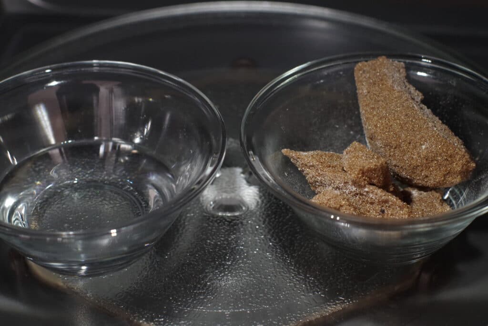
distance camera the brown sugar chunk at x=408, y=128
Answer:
0.38 metres
